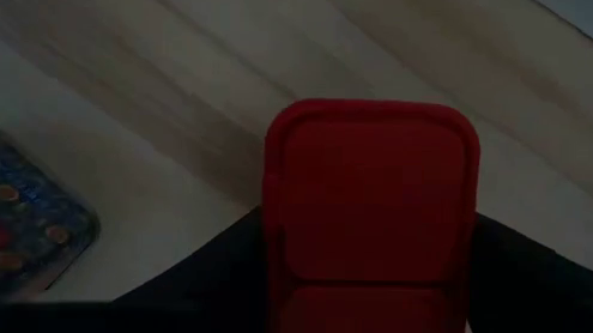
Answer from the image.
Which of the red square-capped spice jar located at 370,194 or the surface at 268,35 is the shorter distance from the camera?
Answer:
The red square-capped spice jar located at 370,194.
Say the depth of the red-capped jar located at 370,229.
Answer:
0.084 m.
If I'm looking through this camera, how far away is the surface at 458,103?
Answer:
0.161 m.
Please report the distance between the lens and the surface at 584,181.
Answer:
0.164 m.
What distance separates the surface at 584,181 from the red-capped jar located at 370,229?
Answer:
0.139 m.
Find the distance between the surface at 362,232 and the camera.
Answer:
0.084 m.
